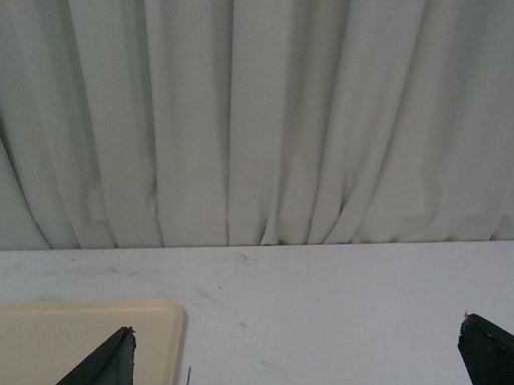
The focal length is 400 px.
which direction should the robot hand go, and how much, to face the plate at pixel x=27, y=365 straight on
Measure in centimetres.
left by 24.7 / down by 26.1
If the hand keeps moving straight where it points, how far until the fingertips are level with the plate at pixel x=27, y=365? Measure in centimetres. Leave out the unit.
22.4
